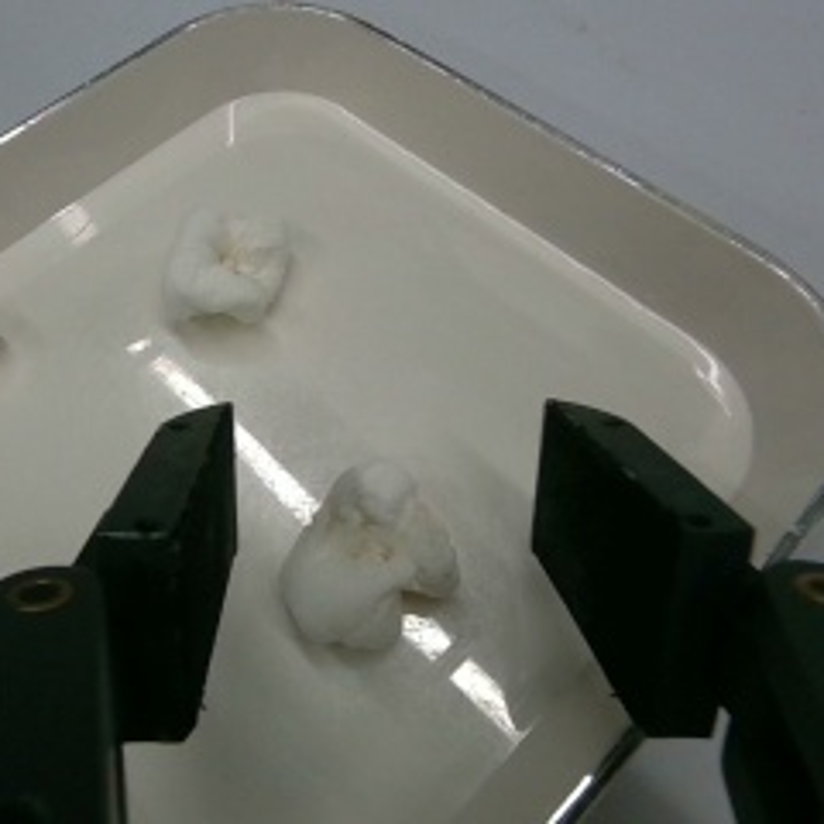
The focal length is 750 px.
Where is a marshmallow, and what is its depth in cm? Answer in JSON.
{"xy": [365, 554], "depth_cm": 10.4}
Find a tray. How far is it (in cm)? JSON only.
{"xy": [702, 327], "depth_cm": 12.9}
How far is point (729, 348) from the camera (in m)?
0.125
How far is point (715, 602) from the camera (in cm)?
6.7
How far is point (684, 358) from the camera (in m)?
0.130
